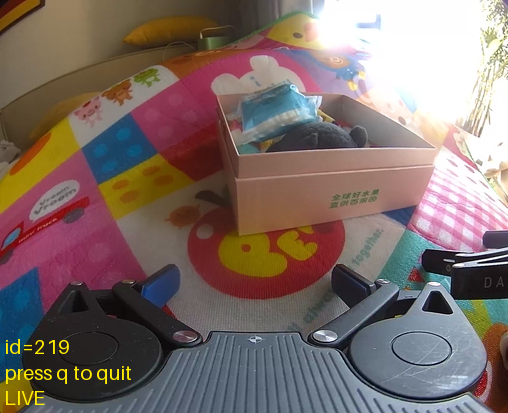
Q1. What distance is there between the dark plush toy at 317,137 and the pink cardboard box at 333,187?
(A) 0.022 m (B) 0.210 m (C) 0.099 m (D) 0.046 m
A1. D

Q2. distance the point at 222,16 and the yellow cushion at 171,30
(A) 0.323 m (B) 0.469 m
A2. A

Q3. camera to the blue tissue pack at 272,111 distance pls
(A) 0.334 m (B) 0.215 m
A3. B

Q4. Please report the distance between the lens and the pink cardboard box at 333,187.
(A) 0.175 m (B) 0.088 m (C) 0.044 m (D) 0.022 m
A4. A

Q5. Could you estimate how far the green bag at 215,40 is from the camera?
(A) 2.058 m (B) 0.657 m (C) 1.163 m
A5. B

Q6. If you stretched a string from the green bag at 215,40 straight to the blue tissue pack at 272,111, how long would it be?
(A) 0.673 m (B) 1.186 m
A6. A

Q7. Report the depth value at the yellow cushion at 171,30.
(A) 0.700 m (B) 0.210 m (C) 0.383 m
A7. A

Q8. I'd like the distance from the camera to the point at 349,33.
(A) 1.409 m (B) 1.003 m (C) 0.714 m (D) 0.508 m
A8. D

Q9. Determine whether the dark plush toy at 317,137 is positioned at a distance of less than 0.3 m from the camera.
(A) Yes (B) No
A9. A

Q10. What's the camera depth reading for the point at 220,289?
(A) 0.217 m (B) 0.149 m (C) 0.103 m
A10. B

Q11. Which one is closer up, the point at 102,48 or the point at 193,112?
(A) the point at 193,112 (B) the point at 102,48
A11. A

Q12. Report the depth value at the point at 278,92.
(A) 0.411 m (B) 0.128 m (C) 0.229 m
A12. C

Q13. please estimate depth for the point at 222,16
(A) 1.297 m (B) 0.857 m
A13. B

